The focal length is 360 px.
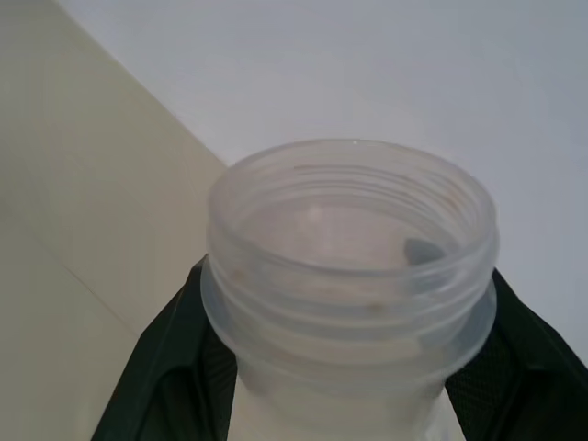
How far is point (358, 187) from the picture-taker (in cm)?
8.4

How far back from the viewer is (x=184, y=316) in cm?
6.5

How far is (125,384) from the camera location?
0.058 m

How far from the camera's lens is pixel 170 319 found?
0.065 metres

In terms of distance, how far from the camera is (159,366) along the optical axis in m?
0.058

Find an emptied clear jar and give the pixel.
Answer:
[349,266]

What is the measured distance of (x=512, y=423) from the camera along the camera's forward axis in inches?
2.44

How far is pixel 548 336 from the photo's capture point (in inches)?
2.53

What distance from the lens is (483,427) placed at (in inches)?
2.59
